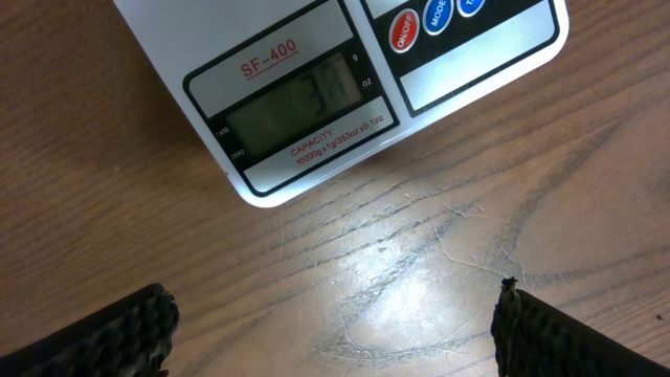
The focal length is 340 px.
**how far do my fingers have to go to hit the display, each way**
Left 22 mm; up 39 mm; forward 64 mm

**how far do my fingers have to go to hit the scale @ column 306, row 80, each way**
Left 11 mm; up 52 mm; forward 66 mm

